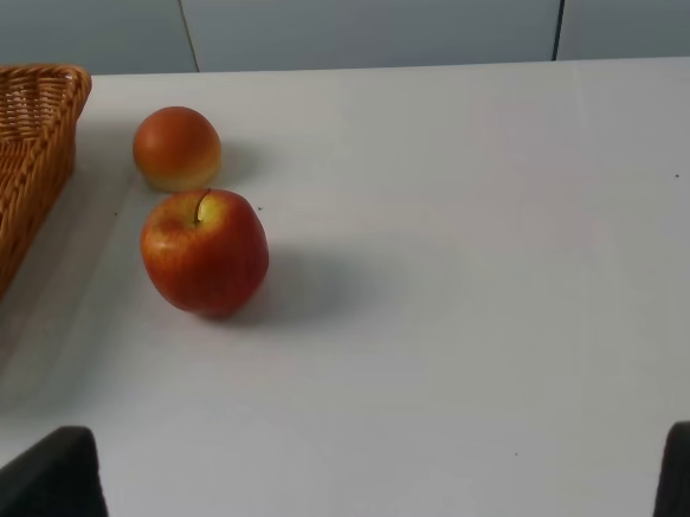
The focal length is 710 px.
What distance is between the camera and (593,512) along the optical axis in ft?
1.183

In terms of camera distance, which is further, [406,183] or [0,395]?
[406,183]

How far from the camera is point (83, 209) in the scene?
1.828 feet

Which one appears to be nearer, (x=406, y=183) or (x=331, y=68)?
(x=406, y=183)

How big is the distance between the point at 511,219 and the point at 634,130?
14.4 centimetres

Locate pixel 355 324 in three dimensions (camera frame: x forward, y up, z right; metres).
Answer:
(0.457, -0.043, 0.007)

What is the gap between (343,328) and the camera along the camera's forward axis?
1.495ft

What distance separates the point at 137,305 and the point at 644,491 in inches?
12.90

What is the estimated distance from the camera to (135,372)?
446mm

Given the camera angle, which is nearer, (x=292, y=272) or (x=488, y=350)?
(x=488, y=350)

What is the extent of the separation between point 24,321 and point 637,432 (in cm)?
38.9

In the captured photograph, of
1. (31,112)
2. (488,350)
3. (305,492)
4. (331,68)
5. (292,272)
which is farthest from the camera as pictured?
(331,68)

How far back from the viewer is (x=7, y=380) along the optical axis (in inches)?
17.73

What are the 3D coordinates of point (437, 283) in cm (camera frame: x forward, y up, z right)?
(47.6, -1.7, 6.2)

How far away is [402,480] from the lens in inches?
15.00

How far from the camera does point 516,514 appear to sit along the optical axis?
0.363 meters

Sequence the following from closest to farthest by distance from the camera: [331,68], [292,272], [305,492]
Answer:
[305,492] → [292,272] → [331,68]

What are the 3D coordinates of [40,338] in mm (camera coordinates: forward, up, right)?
(471, -53, -198)

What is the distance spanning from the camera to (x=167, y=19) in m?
0.801

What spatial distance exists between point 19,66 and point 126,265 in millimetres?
196

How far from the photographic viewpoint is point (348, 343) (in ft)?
1.467

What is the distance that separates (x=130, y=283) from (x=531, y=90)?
1.211 feet

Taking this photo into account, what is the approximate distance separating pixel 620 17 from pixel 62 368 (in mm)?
630
